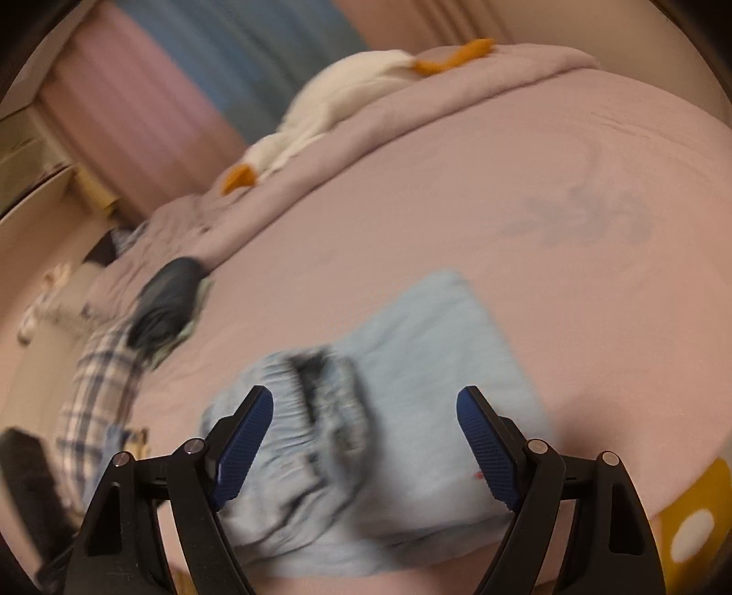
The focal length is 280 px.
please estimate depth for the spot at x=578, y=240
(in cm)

18

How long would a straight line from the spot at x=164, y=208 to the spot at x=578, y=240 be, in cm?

158

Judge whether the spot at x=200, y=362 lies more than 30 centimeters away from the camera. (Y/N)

Y

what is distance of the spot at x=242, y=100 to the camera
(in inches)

38

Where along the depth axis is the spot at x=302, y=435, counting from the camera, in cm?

17

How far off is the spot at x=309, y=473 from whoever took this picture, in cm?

15

